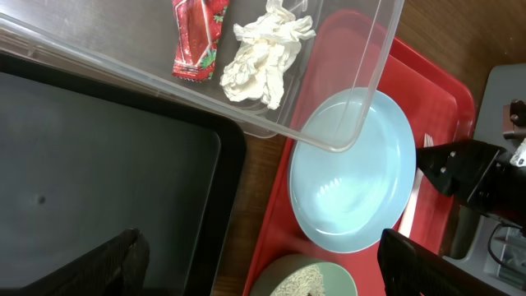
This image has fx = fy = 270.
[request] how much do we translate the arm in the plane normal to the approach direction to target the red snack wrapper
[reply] left by 49 millimeters, up by 76 millimeters
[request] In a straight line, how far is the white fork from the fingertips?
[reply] 339 millimeters
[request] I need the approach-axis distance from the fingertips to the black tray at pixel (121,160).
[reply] 114 millimeters
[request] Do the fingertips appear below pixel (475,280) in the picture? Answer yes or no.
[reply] no
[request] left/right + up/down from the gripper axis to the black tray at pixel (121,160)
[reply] left by 112 millimeters, down by 29 millimeters
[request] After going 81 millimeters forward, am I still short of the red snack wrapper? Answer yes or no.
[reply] yes
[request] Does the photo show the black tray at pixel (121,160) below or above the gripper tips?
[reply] above
